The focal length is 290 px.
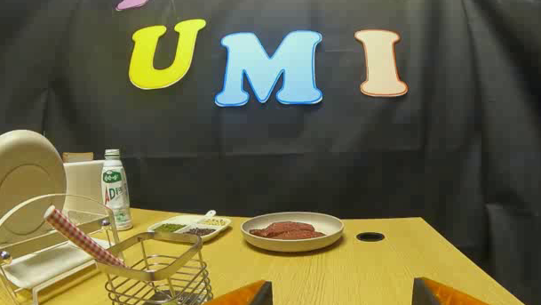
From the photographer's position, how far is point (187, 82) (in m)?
0.970

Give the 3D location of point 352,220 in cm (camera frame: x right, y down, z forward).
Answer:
(19.1, 18.8, 65.6)

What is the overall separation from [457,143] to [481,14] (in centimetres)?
53.6

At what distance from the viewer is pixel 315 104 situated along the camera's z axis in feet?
2.922

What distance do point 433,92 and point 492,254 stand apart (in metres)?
0.624

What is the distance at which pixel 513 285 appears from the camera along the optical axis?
508mm

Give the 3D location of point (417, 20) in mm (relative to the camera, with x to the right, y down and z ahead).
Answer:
(488, -563, 855)

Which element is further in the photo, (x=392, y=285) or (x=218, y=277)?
(x=218, y=277)

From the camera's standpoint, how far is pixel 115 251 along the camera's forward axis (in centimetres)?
22.6

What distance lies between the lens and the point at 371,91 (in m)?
0.865

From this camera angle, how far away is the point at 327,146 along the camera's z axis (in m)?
0.870

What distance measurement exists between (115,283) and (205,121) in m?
0.697

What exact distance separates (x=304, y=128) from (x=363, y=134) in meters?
0.184

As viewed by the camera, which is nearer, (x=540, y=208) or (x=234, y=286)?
(x=234, y=286)

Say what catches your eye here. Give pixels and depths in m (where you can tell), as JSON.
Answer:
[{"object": "wire basket", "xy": [159, 281]}, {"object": "spoon handle", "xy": [82, 238]}, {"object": "bottle", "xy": [115, 189], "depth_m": 0.583}, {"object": "plate", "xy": [17, 181]}, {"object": "dish rack", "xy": [28, 252]}]

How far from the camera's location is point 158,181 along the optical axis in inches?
37.54

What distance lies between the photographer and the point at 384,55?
0.871 m

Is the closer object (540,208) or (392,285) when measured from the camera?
(392,285)
